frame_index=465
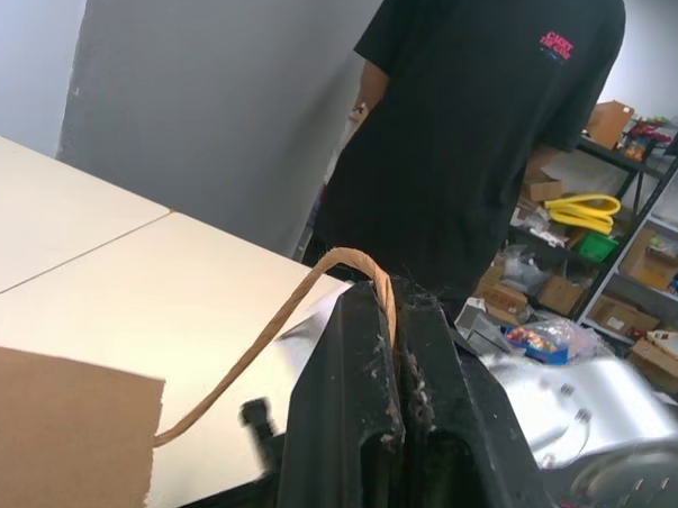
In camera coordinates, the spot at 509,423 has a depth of 6.3 cm.
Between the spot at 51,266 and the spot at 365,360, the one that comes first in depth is the spot at 365,360.
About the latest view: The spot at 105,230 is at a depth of 49.2 cm.
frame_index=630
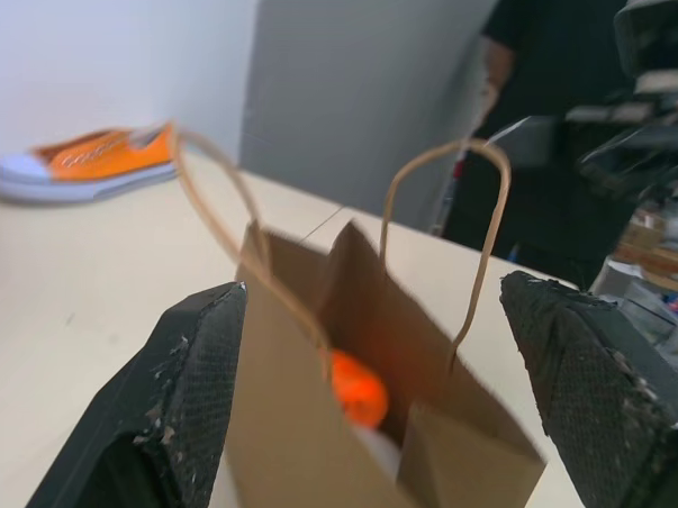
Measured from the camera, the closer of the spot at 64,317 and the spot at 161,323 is the spot at 161,323.
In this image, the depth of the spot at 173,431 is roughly 6.0 cm.
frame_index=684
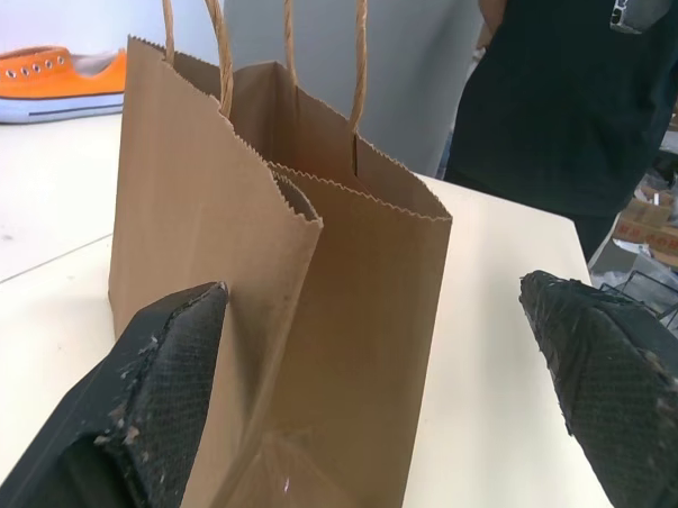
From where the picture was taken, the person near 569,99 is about 83.5 cm away.
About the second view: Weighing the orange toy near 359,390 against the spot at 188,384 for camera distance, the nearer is the spot at 188,384.
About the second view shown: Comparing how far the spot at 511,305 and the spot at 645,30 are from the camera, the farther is the spot at 645,30.
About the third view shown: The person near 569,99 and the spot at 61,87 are 83.9 cm apart.
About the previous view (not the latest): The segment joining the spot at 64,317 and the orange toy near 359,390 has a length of 28.7 cm.
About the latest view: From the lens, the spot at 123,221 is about 23.2 cm away.
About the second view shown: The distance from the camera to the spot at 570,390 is 7.4 cm.
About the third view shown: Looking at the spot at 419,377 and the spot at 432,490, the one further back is the spot at 432,490.
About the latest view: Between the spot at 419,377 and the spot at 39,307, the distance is 24.5 cm.
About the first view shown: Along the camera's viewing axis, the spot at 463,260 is 90.8 cm out.
